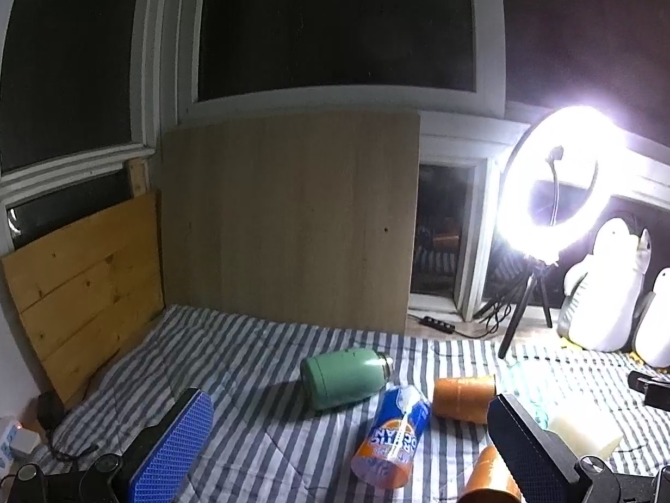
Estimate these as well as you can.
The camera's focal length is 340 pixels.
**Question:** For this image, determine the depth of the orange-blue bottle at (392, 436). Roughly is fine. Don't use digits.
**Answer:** thirty-four centimetres

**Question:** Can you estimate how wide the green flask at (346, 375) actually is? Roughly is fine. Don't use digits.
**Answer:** eight centimetres

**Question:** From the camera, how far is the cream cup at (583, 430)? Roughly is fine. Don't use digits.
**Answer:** thirty-two centimetres

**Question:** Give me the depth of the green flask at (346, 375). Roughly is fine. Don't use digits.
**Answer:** forty-four centimetres

